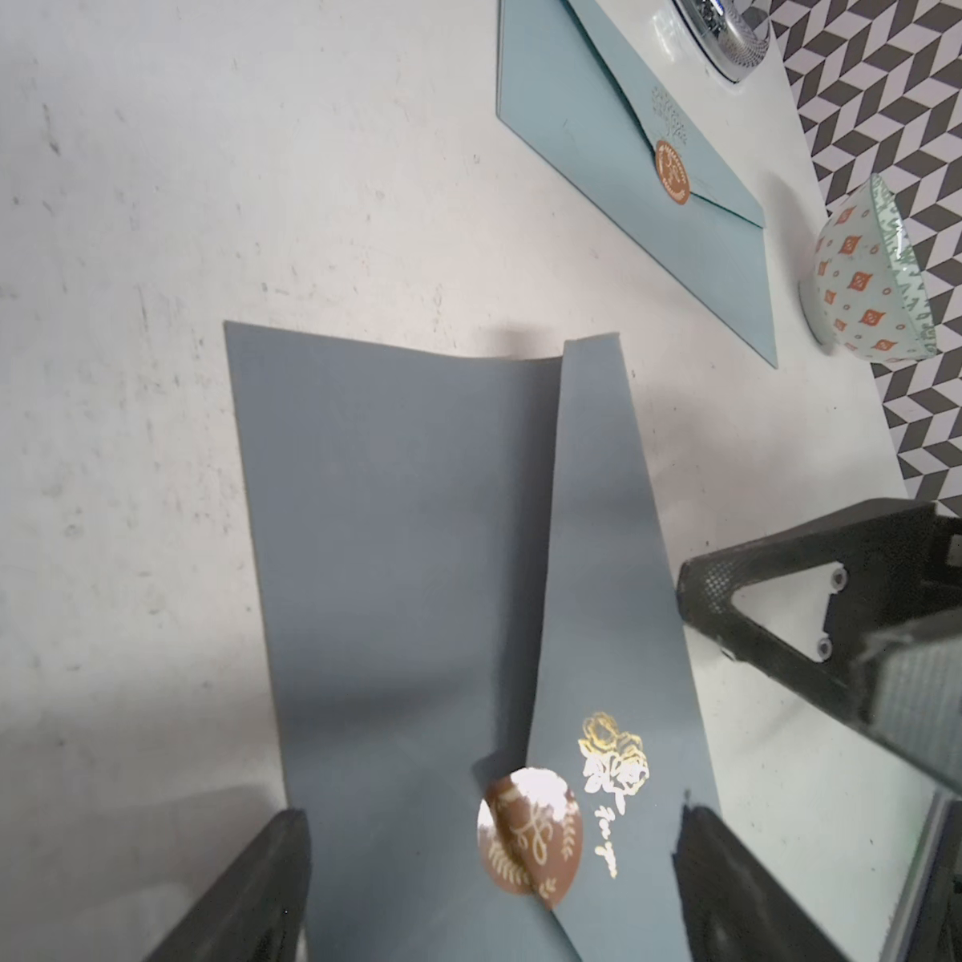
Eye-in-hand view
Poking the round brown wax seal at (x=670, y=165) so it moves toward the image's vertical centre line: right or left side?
Right
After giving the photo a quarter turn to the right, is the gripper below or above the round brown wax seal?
Above
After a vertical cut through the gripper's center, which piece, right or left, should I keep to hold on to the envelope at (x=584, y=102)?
Right
